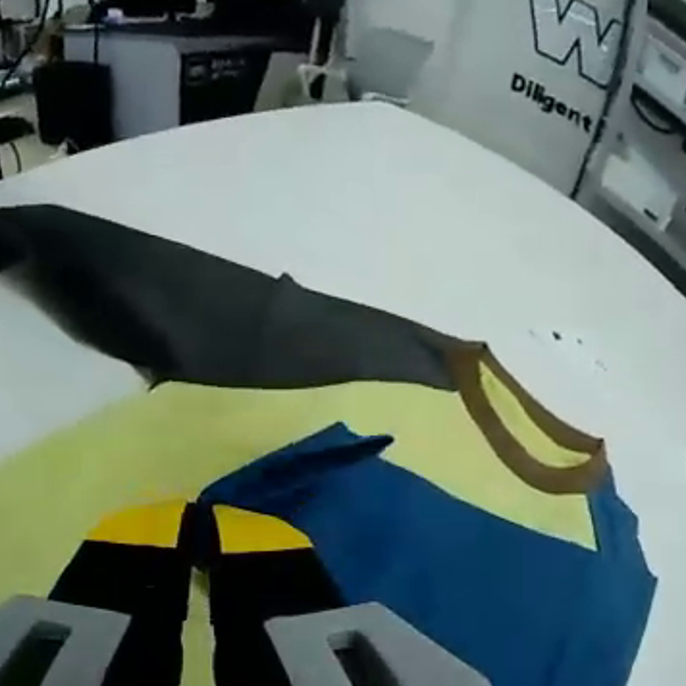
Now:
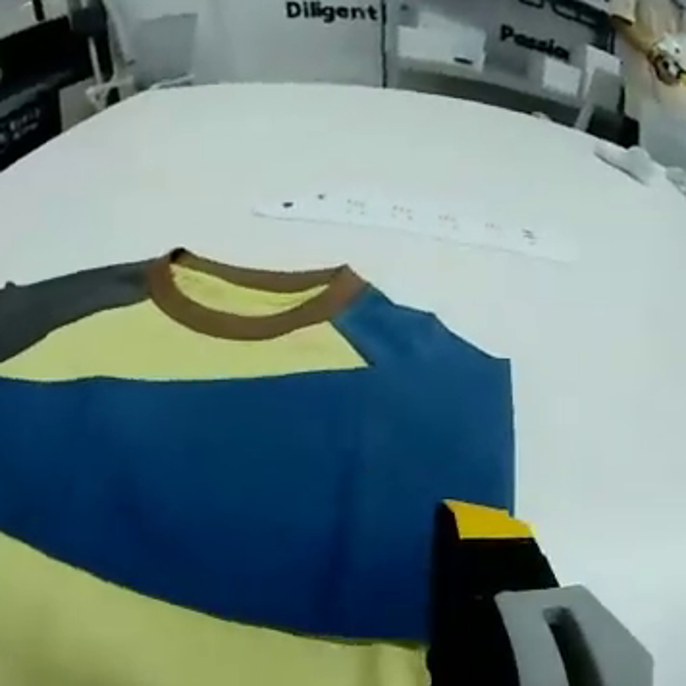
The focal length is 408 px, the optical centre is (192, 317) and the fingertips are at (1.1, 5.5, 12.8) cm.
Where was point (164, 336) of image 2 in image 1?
[450, 426]
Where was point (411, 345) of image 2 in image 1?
[619, 545]
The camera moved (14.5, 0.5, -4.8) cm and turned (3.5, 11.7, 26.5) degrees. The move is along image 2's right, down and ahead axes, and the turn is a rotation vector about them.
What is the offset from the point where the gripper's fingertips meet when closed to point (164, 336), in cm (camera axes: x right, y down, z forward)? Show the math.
Match in image 1: (450, 426)
Lens distortion: too large to triangulate
Estimated depth: about 24.2 cm
Right of the camera = (x - centre x) * depth / focal length = (164 - 192) * 24.2 / 408 = -1.7 cm
Down from the camera = (y - centre y) * depth / focal length = (336 - 317) * 24.2 / 408 = 1.1 cm
Offset = (right, down, depth) - fingertips = (-1.7, 1.1, 24.2) - (1.1, 5.5, 12.8) = (-2.8, -4.4, 11.4) cm
Between the fingers? no
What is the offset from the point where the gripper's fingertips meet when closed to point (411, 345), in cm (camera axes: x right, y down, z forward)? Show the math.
Match in image 1: (619, 545)
Lens distortion: too large to triangulate
Estimated depth: about 20.2 cm
Right of the camera: about 12.1 cm
Down from the camera: about 1.6 cm
Offset = (right, down, depth) - fingertips = (12.1, 1.6, 20.2) - (1.1, 5.5, 12.8) = (11.0, -3.9, 7.4) cm
Between the fingers? no
